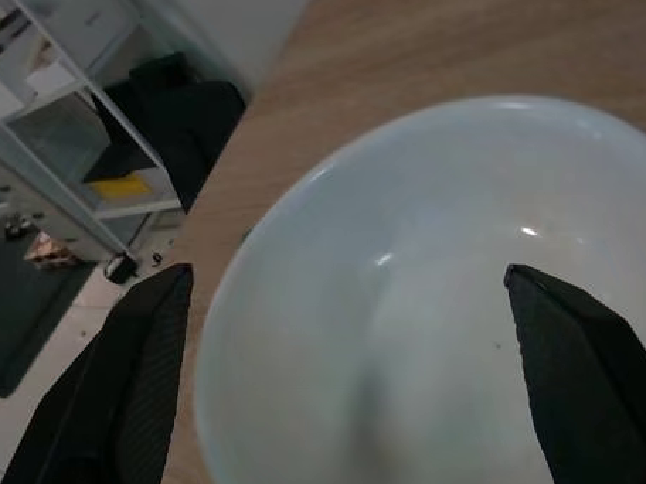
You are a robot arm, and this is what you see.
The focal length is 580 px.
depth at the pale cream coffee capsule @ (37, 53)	can't see any pale cream coffee capsule
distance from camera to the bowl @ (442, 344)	17.9 cm
